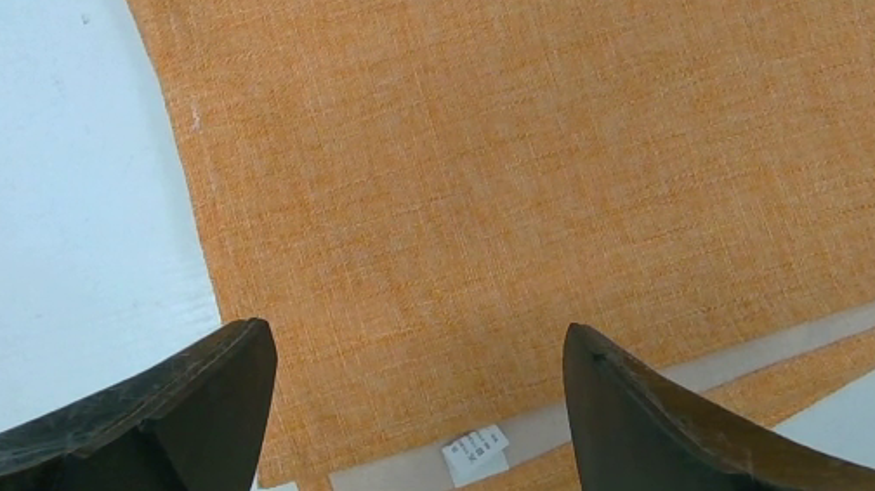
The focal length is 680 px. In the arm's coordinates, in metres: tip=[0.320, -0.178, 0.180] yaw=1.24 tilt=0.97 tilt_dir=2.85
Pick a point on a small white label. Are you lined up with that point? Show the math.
Small white label: at (476, 455)
Going straight down, the gripper lands at: (449, 322)
Offset right in the picture ≈ 0.013 m
Offset up in the picture ≈ -0.058 m
Picture right, in the arm's axes = (cos(yaw), sin(yaw)) = (cos(1.24), sin(1.24)) = (0.325, 0.946)
Picture up, in the arm's axes = (-sin(yaw), cos(yaw)) = (-0.946, 0.325)
Move = offset right * picture right + offset up * picture up = 0.013 * (0.325, 0.946) + (-0.058) * (-0.946, 0.325) = (0.059, -0.007) m
Target = tip + move = (0.320, -0.178) + (0.059, -0.007) = (0.379, -0.185) m
Distance to move = sqrt(0.059^2 + (-0.007)^2) = 0.059 m
Lined up (within 0.02 m)? 0.059 >= 0.02, so no
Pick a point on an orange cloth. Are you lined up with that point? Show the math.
Orange cloth: at (570, 96)
Going straight down, the gripper lands at: (449, 322)
Offset right in the picture ≈ 0.054 m
Offset up in the picture ≈ 0.104 m
Picture right, in the arm's axes = (cos(yaw), sin(yaw)) = (cos(1.24), sin(1.24)) = (0.325, 0.946)
Picture up, in the arm's axes = (-sin(yaw), cos(yaw)) = (-0.946, 0.325)
Move = offset right * picture right + offset up * picture up = 0.054 * (0.325, 0.946) + 0.104 * (-0.946, 0.325) = (-0.081, 0.085) m
Target = tip + move = (0.320, -0.178) + (-0.081, 0.085) = (0.239, -0.093) m
Distance to move = sqrt((-0.081)^2 + 0.085^2) = 0.117 m
Lined up (within 0.02 m)? 0.117 >= 0.02, so no
